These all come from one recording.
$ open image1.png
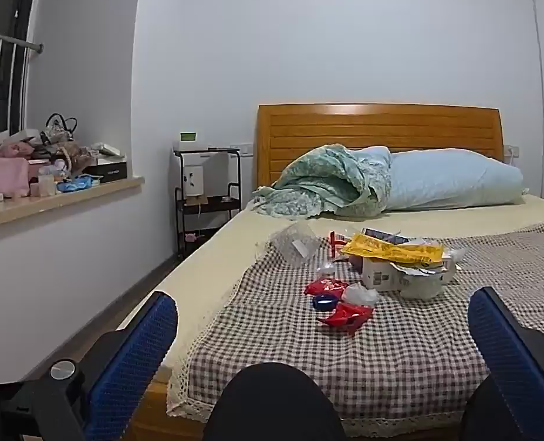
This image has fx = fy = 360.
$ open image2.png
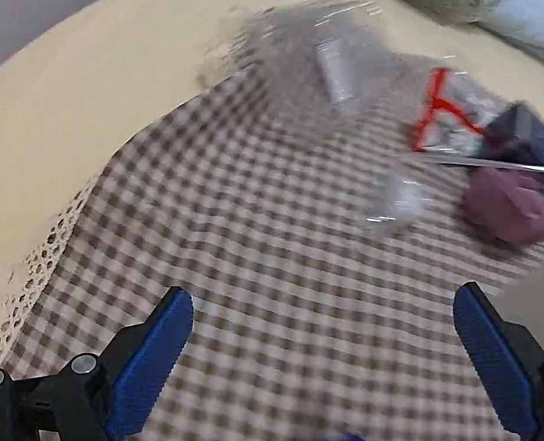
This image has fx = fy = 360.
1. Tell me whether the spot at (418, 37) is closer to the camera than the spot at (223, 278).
no
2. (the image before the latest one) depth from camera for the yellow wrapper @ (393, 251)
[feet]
The yellow wrapper @ (393, 251) sits about 2.5 feet away.
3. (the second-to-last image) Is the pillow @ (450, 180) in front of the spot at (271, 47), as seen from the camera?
yes
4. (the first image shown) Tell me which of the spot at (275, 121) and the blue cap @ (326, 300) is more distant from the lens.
the spot at (275, 121)
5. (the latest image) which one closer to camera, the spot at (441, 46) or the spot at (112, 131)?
Going with the spot at (112, 131).
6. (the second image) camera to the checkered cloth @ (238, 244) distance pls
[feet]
0.7 feet, roughly.
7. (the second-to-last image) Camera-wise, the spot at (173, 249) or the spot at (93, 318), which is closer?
The spot at (93, 318) is closest.
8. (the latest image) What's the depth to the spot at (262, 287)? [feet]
Depth: 0.7 feet.
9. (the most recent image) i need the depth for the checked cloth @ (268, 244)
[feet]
It's about 0.7 feet away.
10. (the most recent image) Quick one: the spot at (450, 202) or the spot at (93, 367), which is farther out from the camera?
That's the spot at (450, 202).
